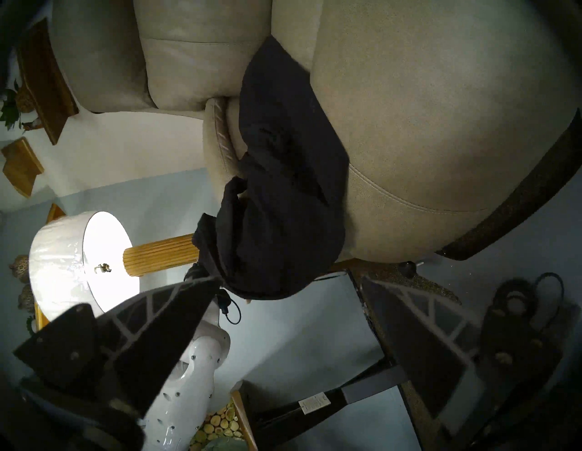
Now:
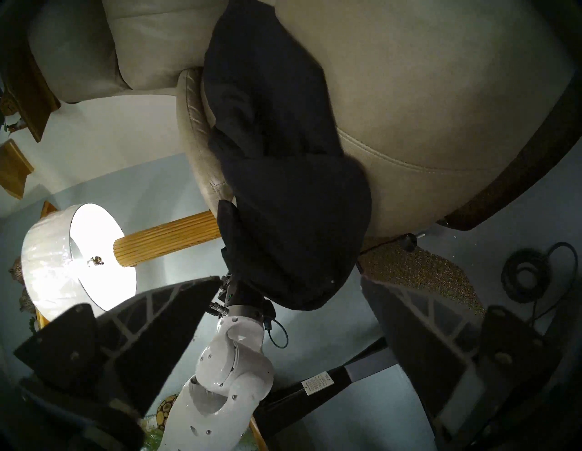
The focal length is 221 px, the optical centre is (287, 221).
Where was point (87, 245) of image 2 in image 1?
[96, 252]
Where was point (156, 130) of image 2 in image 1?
[171, 146]
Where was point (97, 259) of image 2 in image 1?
[105, 266]
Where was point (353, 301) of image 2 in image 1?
[350, 323]
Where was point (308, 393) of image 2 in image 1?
[305, 412]
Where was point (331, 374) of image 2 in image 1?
[328, 395]
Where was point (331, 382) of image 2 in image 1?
[328, 402]
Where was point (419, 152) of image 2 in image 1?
[422, 196]
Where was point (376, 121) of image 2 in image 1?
[389, 170]
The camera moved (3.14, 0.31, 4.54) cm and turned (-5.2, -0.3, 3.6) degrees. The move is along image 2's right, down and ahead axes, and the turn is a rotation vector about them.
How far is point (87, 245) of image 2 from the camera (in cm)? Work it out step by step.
In image 1: (96, 252)
Lens distortion: too large to triangulate
Depth ≈ 93.3 cm
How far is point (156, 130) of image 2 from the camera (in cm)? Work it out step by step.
In image 1: (171, 146)
Lens distortion: too large to triangulate
Depth ≈ 129.6 cm
